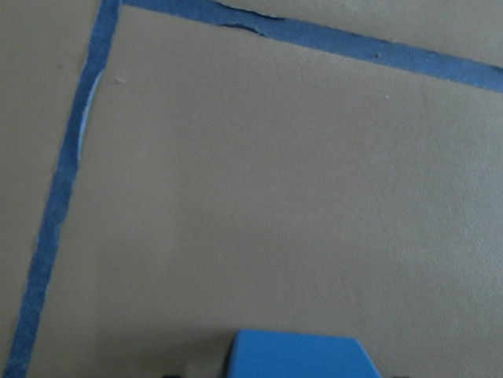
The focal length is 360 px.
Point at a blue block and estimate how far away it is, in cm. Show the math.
Pixel: (262, 353)
Endpoints: (231, 353), (366, 353)
Size in the image = 366 - 231 = 135 px
Physical size ~ 5.1 cm
Distance = focal length * physical size / size in the image = 360 * 5.1 / 135 = 13.6 cm
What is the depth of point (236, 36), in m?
0.15
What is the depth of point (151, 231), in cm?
15.2
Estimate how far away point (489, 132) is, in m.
0.15
